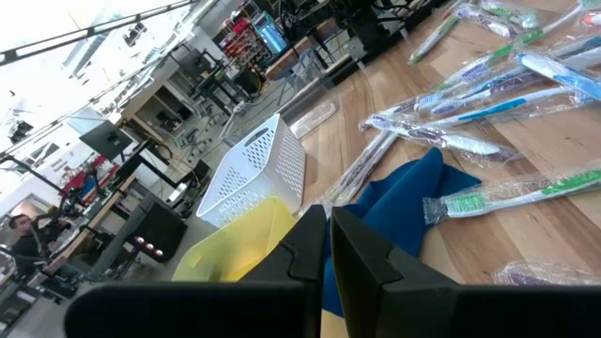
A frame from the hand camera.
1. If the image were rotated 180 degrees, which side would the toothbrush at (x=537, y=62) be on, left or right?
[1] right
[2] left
[2] left
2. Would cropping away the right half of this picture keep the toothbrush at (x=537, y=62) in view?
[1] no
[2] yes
[1] no
